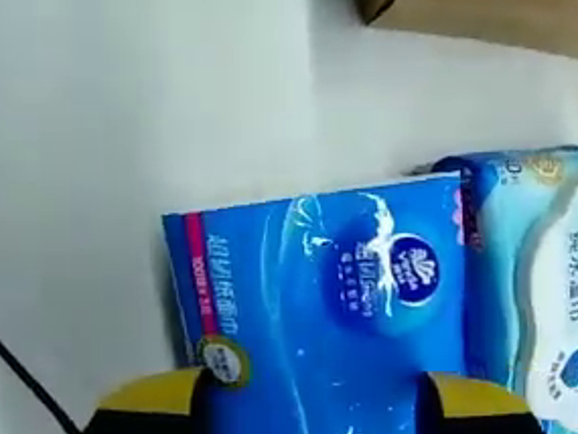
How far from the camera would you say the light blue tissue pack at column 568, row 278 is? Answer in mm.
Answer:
128 mm
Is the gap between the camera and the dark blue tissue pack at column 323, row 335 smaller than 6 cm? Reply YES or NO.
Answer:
NO
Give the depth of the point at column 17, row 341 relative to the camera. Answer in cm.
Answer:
17.4 cm
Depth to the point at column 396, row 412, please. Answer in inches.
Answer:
5.1 in
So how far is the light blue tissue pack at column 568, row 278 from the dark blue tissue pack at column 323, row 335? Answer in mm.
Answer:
90 mm
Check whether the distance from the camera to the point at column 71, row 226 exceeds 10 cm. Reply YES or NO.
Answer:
YES
